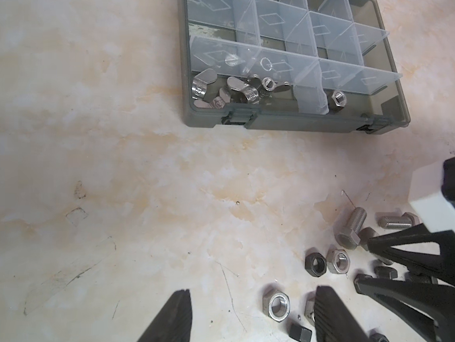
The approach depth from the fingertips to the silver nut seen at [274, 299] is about 11.2 cm.
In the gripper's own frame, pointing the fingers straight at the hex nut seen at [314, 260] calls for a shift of 7.5 cm right and 14.5 cm down.
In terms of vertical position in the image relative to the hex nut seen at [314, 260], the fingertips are further down.
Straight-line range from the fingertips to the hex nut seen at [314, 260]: 22.3 cm.
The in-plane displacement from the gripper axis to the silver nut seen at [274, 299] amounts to 2.7 cm right and 14.8 cm down.
